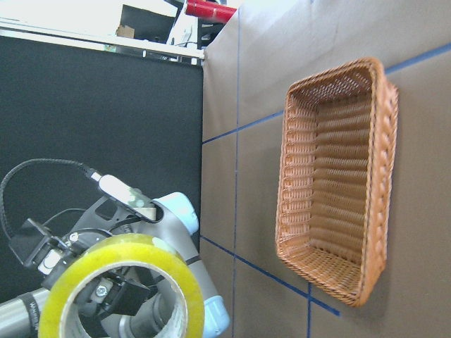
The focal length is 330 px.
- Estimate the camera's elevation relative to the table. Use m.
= 0.395
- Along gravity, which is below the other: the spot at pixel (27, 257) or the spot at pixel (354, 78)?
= spot at pixel (354, 78)
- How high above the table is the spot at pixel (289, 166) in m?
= 0.052
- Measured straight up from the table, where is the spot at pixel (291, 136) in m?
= 0.053
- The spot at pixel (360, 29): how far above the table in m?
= 0.000
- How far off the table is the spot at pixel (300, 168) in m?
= 0.032
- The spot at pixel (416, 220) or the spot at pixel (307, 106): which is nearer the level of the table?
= spot at pixel (416, 220)
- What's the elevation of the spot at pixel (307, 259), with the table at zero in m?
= 0.038
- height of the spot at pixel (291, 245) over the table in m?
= 0.042
